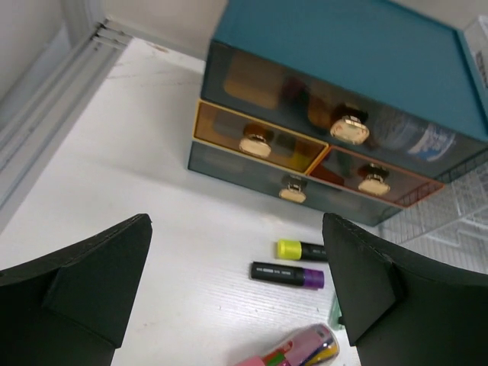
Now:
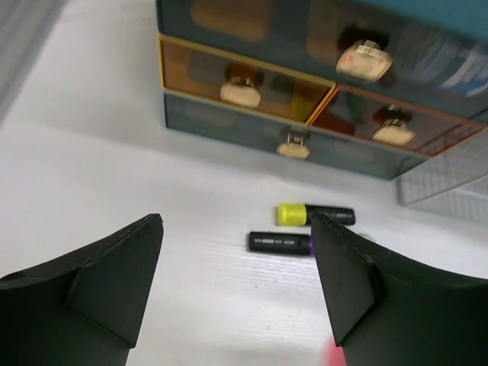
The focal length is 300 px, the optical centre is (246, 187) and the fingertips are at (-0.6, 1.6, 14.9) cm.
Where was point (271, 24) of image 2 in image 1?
[280, 98]
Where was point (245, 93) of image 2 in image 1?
[259, 146]
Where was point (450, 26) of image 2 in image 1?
[410, 111]
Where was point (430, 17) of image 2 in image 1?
[395, 104]
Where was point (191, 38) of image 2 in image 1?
[221, 103]
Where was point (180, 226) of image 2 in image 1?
[192, 253]
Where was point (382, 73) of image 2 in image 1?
[363, 139]
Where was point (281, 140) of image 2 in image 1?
[283, 186]
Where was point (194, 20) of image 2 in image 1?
[225, 91]
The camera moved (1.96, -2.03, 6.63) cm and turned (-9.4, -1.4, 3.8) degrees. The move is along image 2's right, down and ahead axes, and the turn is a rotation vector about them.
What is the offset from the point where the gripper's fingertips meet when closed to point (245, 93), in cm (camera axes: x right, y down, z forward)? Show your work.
In image 1: (259, 146)
Lens distortion: small
Corrected for the turn = (259, 146) rotated by (9.4, 1.4, -3.8) degrees = (262, 93)
Disparity in x = 262 - 245 = 17 px
Pixels from centre = 262 - 246 = 16 px
Depth = (focal length × move right - pixels from centre × move ahead) / disparity = (300 × 1.96 - 16 × 6.63) / 17 = (588 - 106.08) / 17 = 481.92 / 17 = 28.3 cm
Right of the camera = (x - centre x) × depth / focal length = (245 - 246) × 28.3 / 300 = -0.1 cm
Down from the camera = (y - centre y) × depth / focal length = (93 - 187) × 28.3 / 300 = -8.9 cm
From the fingertips = (right, down, depth) - fingertips = (-0.1, -8.9, 28.3) - (-0.6, 1.6, 14.9) = (0.5, -10.5, 13.4) cm
Between the fingers? no
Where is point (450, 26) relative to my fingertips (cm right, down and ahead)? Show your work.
In image 1: (410, 111)
Lens distortion: small
Corrected for the turn = (410, 111) rotated by (9.4, 1.4, -3.8) degrees = (423, 42)
Disparity in x = 423 - 450 = -27 px
Pixels from centre = 423 - 246 = 177 px
Depth = (focal length × move right - pixels from centre × move ahead) / disparity = (300 × 1.96 - 177 × 6.63) / (-27) = (588 - 1173.51) / (-27) = -585.51 / (-27) = 21.7 cm
Right of the camera ≈ 15.0 cm
Down from the camera ≈ -11.9 cm
From the fingertips = (right, down, depth) - fingertips = (15.0, -11.9, 21.7) - (-0.6, 1.6, 14.9) = (15.6, -13.5, 6.8) cm
Between the fingers? no
